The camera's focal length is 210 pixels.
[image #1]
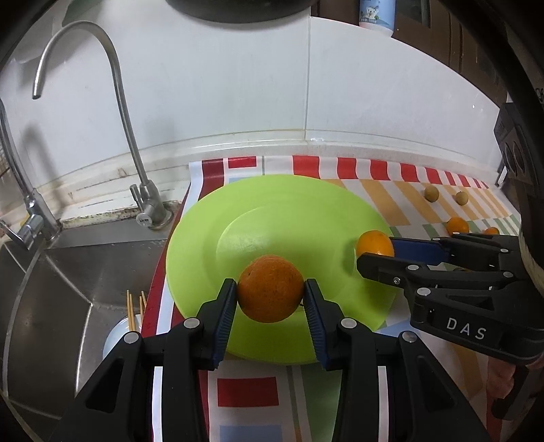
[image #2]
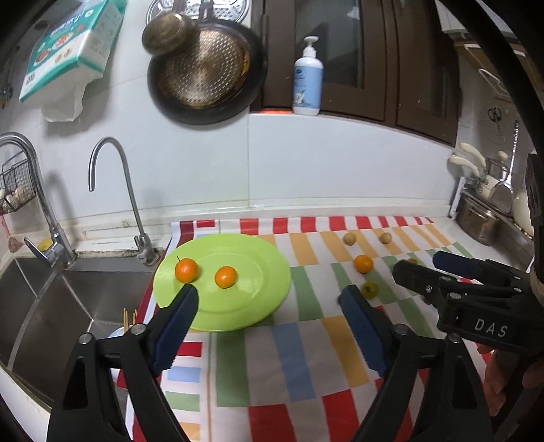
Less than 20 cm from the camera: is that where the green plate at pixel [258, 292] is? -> Nope
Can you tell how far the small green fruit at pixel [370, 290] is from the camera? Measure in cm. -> 28.3
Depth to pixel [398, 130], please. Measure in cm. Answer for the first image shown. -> 29.2
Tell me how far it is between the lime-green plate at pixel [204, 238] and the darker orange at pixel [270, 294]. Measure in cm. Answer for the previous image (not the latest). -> 11.9
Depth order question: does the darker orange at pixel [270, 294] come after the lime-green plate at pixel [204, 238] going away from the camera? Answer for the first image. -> Nope
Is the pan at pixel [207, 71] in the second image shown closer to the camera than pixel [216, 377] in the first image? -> Nope
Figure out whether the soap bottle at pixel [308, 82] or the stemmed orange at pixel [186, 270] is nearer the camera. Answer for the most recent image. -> stemmed orange
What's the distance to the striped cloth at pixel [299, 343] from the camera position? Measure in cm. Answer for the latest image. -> 23.3
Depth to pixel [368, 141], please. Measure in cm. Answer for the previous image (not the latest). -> 30.6
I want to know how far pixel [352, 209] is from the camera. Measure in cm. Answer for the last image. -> 48.8
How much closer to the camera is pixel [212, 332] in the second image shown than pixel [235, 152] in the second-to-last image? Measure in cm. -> 4.5
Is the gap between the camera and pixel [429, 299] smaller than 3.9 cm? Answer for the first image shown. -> Nope
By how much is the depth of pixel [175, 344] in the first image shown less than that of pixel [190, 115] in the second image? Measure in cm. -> 25.5
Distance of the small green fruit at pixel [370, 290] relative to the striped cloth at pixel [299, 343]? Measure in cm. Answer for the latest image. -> 13.6
